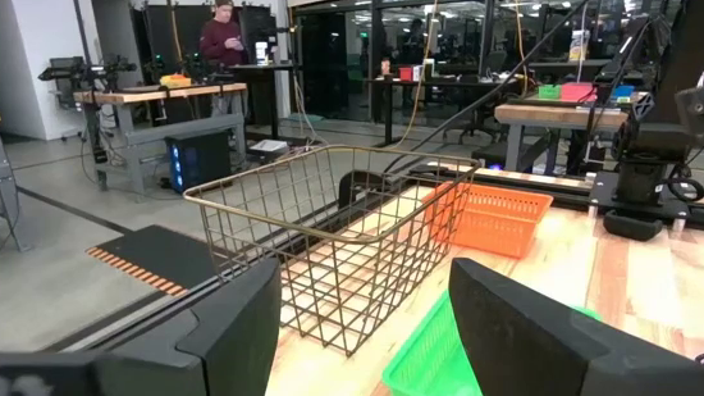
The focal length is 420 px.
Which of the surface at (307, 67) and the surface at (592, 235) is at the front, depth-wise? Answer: Out of the surface at (307, 67) and the surface at (592, 235), closest to the camera is the surface at (592, 235).
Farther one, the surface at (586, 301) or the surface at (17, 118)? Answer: Of the surface at (586, 301) and the surface at (17, 118), the more distant from the viewpoint is the surface at (17, 118).
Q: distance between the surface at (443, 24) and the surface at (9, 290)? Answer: The real-world distance between the surface at (443, 24) and the surface at (9, 290) is approximately 4.04 m.
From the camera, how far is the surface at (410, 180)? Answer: Looking through the camera, the surface at (410, 180) is about 0.82 m away.
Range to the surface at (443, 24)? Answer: From where the picture was taken, the surface at (443, 24) is about 4.17 m away.
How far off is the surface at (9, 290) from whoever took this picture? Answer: Seen from the camera, the surface at (9, 290) lies at a depth of 1.91 m.
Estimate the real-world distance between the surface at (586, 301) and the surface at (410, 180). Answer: The direct distance between the surface at (586, 301) and the surface at (410, 180) works out to 0.42 m.
